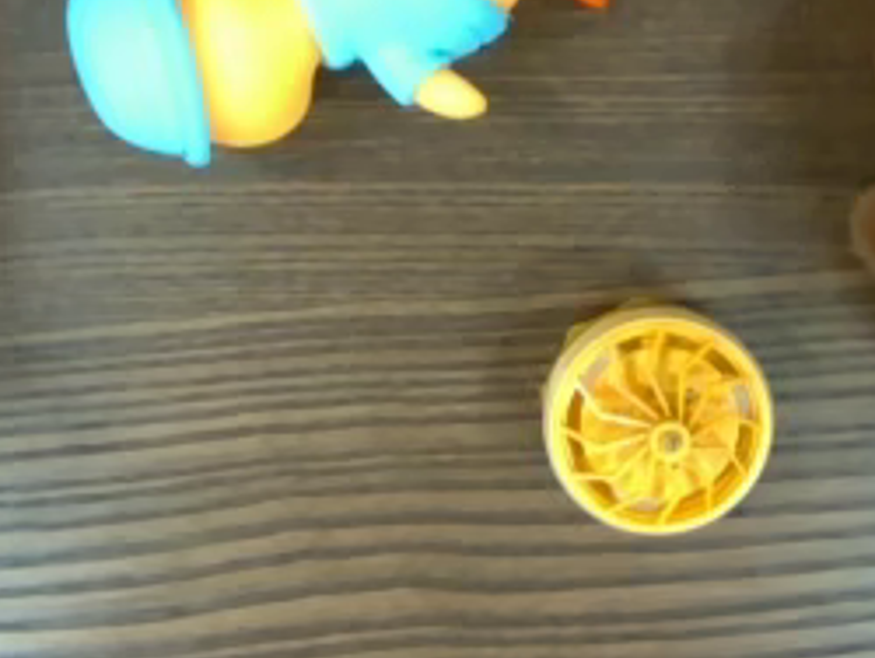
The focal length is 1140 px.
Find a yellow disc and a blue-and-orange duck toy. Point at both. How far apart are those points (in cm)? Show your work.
Yellow disc: at (659, 400), depth ≈ 25.1 cm
Blue-and-orange duck toy: at (208, 12), depth ≈ 22.9 cm
Gap across the image ≈ 12.6 cm
Depth gap = 25.1 − 22.9 = 2.2 cm
Straight-line distance = √(gap across the image² + depth gap²) = √(12.6² + 2.2²) = 12.8 cm
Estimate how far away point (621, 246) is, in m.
0.27
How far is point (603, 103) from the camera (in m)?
0.27
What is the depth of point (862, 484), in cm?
27.8
